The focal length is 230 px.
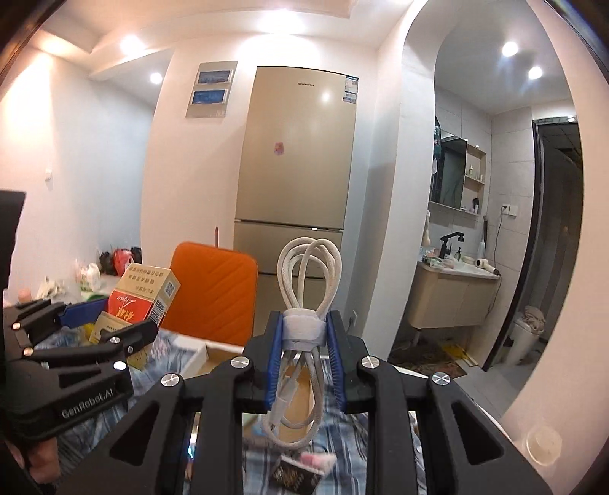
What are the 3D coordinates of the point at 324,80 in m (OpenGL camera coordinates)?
(0.097, 0.863, -0.905)

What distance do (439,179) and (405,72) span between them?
85.2cm

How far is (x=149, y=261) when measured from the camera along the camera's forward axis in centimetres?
158.7

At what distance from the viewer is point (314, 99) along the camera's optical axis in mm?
931

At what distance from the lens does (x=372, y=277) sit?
131.1 centimetres

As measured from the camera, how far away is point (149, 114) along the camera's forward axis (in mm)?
2406

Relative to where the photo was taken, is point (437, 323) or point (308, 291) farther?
point (437, 323)

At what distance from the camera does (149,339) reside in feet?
0.44

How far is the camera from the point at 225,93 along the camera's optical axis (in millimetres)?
1309

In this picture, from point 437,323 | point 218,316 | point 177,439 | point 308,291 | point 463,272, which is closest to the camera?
point 177,439

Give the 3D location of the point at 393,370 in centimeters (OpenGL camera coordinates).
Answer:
(3.0, -3.8, -6.8)

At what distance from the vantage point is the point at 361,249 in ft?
5.16

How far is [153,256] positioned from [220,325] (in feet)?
4.24

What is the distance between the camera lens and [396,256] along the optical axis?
1.22 meters

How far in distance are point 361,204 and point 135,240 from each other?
3.15 meters

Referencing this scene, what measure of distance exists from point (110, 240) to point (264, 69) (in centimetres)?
296.0

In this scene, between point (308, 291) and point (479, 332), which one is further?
point (479, 332)
